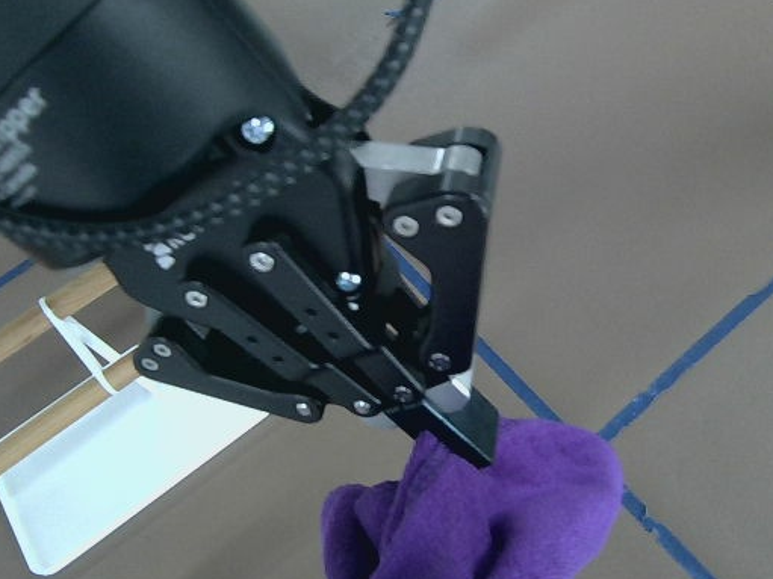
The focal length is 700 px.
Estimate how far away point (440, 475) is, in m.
0.198
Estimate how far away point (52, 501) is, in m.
0.478
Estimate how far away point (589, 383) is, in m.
0.463
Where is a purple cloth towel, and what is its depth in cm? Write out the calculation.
Location: (463, 554)
Endpoints: (324, 544), (602, 544)
Size in the image = 602 - 324 = 278 px
Real size ≈ 7.9 cm
Distance from the camera = focal length * real size / size in the image = 700 * 7.9 / 278 = 19.9 cm
